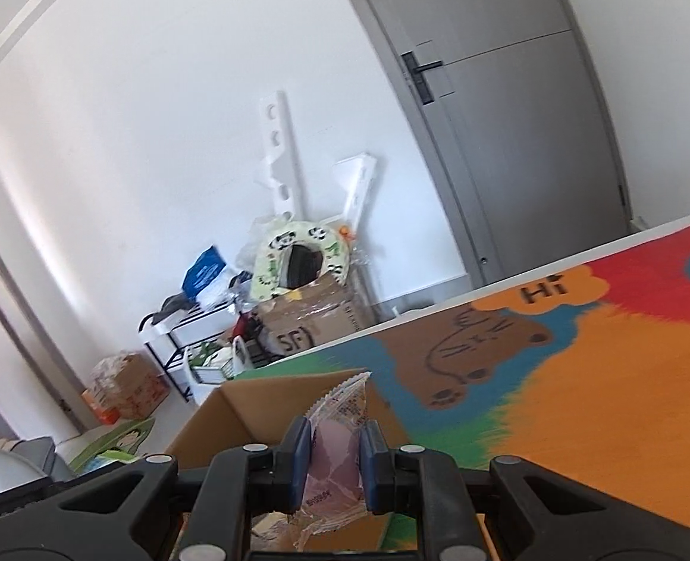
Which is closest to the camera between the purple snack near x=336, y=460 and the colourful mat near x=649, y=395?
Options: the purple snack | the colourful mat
the purple snack

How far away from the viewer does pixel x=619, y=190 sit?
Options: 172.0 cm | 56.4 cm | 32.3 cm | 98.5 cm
172.0 cm

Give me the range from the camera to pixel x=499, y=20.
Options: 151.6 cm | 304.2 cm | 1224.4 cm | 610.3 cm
151.6 cm

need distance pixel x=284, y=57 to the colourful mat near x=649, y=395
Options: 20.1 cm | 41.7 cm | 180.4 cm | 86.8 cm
180.4 cm

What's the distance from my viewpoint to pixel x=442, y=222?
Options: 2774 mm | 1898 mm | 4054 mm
1898 mm

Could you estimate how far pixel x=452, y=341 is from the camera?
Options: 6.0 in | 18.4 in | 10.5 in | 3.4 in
18.4 in

